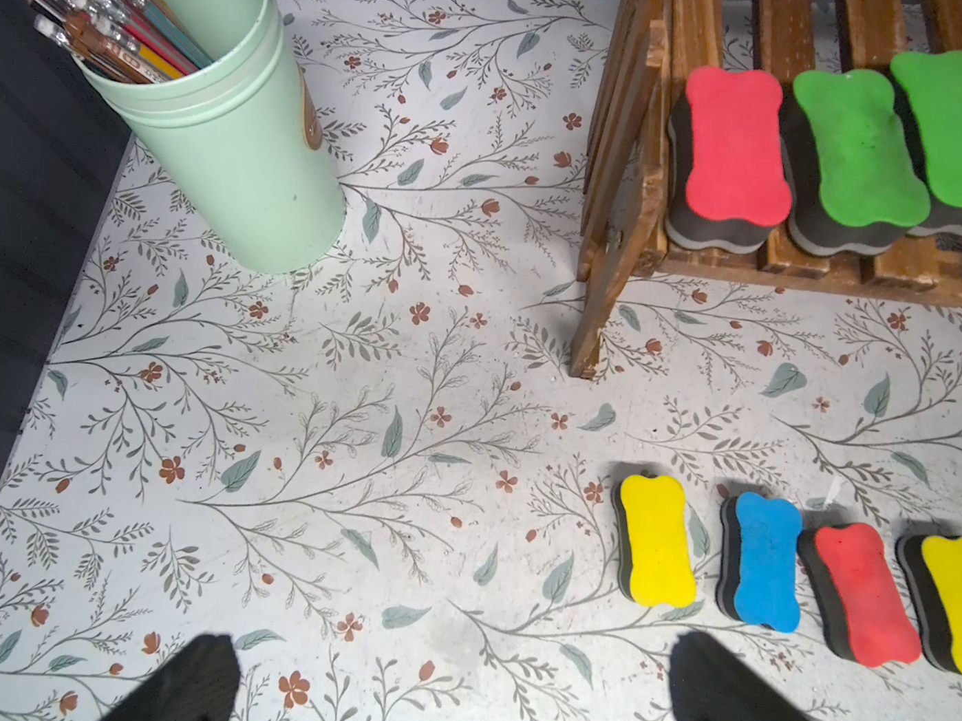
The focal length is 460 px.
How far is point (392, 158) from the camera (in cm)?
40.1
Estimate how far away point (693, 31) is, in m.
0.221
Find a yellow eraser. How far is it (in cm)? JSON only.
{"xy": [663, 582], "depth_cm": 27.1}
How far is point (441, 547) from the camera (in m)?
0.304
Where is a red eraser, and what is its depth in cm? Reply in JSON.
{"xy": [737, 186], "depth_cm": 17.2}
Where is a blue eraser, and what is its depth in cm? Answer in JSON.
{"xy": [769, 522], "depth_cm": 27.8}
